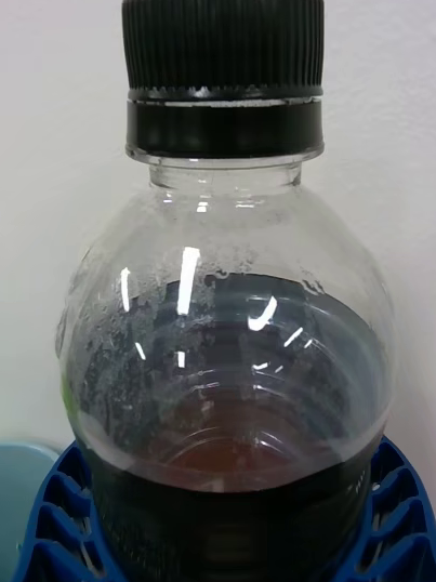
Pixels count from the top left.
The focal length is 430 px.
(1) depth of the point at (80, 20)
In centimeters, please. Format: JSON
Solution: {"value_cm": 19}
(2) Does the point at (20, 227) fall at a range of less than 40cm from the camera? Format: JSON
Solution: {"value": true}
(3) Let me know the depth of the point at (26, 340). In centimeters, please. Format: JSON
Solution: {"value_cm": 29}
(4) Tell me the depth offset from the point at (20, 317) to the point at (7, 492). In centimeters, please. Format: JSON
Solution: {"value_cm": 5}
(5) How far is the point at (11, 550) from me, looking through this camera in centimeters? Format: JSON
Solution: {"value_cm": 34}
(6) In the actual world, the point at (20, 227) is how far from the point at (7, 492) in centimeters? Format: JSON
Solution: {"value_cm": 21}
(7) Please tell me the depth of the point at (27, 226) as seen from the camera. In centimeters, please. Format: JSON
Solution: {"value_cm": 24}
